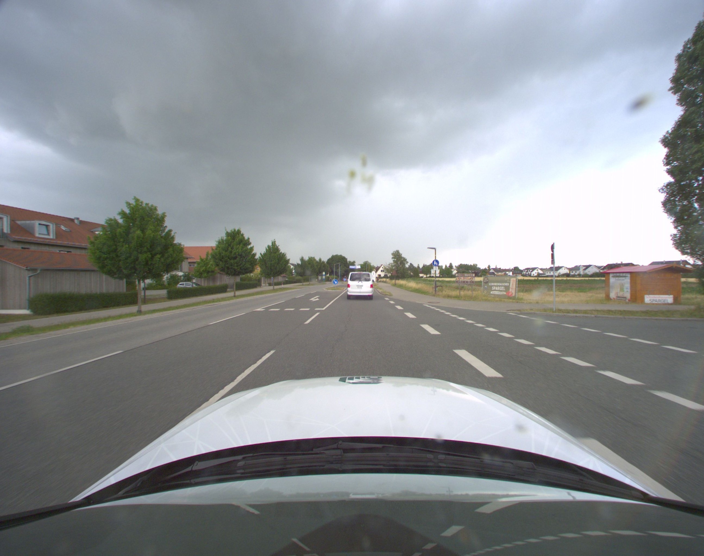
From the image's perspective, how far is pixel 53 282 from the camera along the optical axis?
56.2 feet

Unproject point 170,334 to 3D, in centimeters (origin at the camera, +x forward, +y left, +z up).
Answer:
(742, 524, -163)

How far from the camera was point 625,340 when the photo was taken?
6459 millimetres

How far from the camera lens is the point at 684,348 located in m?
5.81

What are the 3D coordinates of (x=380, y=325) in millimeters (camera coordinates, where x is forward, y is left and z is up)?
(8392, -749, -1528)

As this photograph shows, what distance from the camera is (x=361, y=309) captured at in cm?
1259

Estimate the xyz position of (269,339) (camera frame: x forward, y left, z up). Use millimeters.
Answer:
(6661, 2210, -1573)

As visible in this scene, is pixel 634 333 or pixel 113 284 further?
pixel 113 284

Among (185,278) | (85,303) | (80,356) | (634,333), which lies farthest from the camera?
(185,278)

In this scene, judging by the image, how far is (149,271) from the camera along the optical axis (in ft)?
51.0

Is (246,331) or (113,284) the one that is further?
(113,284)

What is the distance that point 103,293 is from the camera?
19.6m

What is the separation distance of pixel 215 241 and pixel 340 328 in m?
24.0

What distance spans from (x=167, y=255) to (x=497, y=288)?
23.7 meters

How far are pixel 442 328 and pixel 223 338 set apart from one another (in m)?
5.97

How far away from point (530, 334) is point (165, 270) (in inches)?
736

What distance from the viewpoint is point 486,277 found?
75.0ft

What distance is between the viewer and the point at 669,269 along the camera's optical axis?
1623 centimetres

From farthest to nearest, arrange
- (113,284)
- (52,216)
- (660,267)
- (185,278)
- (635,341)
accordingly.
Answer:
(185,278) > (52,216) > (113,284) > (660,267) > (635,341)

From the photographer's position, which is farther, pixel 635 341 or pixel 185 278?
pixel 185 278

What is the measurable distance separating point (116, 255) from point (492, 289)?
2582 centimetres

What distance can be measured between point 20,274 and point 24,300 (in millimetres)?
1638

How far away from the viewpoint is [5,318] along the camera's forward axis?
15.3 metres
